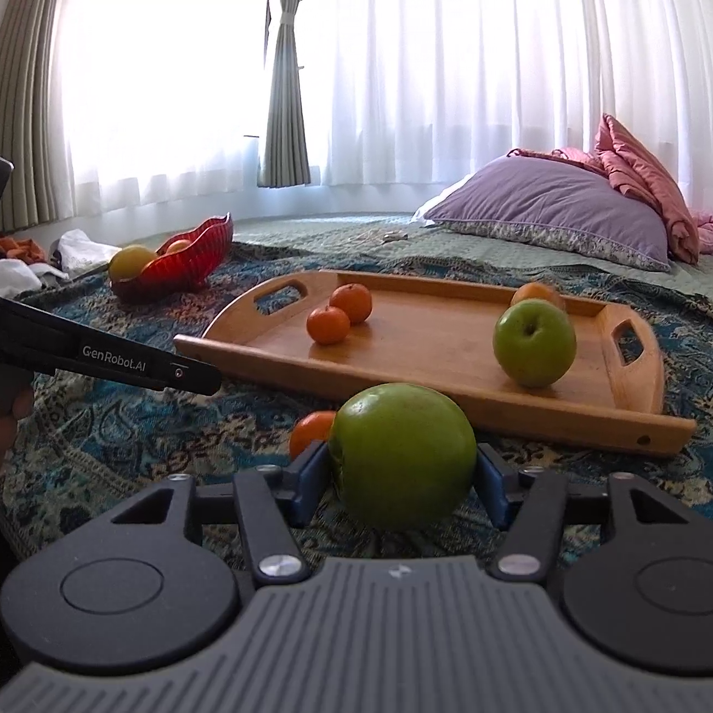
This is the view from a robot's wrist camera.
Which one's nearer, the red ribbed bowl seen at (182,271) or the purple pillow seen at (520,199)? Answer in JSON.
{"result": "red ribbed bowl"}
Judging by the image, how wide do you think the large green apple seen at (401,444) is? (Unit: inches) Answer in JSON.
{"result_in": 1.7}
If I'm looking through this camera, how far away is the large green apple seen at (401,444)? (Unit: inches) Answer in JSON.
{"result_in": 4.5}
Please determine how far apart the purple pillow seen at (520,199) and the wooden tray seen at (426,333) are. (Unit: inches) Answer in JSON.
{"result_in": 30.3}
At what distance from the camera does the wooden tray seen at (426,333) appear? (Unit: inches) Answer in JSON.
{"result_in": 14.1}
